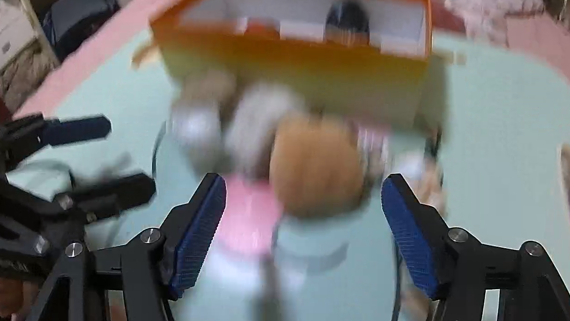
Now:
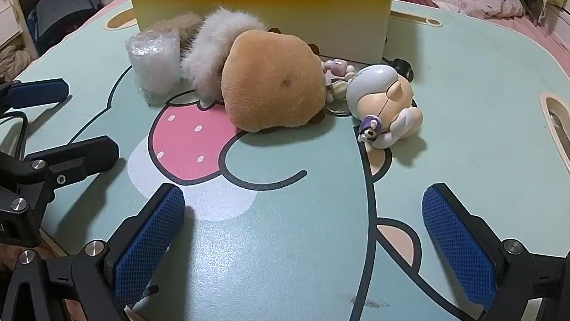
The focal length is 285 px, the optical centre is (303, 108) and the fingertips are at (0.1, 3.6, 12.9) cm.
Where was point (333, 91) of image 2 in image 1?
[368, 177]
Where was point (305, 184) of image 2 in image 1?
[345, 263]
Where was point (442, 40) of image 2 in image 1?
[469, 86]
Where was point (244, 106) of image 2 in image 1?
[293, 202]
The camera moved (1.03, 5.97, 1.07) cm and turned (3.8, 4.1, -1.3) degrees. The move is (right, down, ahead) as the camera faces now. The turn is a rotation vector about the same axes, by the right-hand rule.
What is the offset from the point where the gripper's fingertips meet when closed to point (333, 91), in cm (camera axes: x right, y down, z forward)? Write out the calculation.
Match in image 1: (368, 177)
Lens distortion: small
With the camera's turn undone = (368, 177) rotated by (-3.8, -4.1, 1.3) degrees = (346, 198)
Parallax in y = 198 - 91 = 107 px
Pixels from centre = 198 - 108 = 90 px
Depth = (focal length * move down - pixels from centre * move ahead) / parallax = (285 * 5.97 - 90 * 1.07) / 107 = (1701.45 - 96.3) / 107 = 1605.15 / 107 = 15.0 cm
Right of the camera = (x - centre x) * depth / focal length = (333 - 303) * 15.0 / 285 = 1.6 cm
Down from the camera = (y - centre y) * depth / focal length = (91 - 108) * 15.0 / 285 = -0.9 cm
Offset = (right, down, depth) - fingertips = (1.6, -0.9, 15.0) - (0.1, 3.6, 12.9) = (1.5, -4.5, 2.1) cm
Would the fingertips close on that exact spot? no
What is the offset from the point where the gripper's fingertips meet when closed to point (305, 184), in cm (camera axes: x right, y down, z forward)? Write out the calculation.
Match in image 1: (345, 263)
Lens distortion: too large to triangulate
Depth ~ 12.2 cm
Right of the camera = (x - centre x) * depth / focal length = (305 - 303) * 12.2 / 285 = 0.1 cm
Down from the camera = (y - centre y) * depth / focal length = (184 - 108) * 12.2 / 285 = 3.3 cm
Offset = (right, down, depth) - fingertips = (0.1, 3.3, 12.2) - (0.1, 3.6, 12.9) = (0.0, -0.3, -0.7) cm
Would the fingertips close on that exact spot? yes
